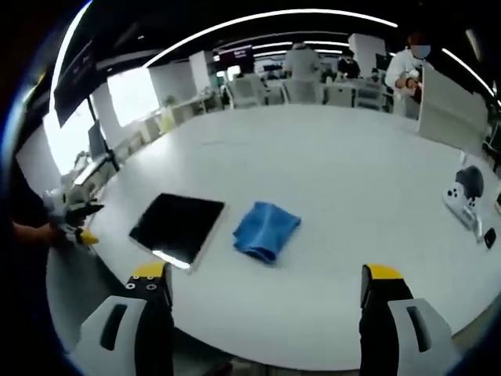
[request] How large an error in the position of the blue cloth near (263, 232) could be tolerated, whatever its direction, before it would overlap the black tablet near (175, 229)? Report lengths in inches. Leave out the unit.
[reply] 2
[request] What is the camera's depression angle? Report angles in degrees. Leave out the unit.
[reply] 39
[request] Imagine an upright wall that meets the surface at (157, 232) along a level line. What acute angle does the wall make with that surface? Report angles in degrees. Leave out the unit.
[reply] 89
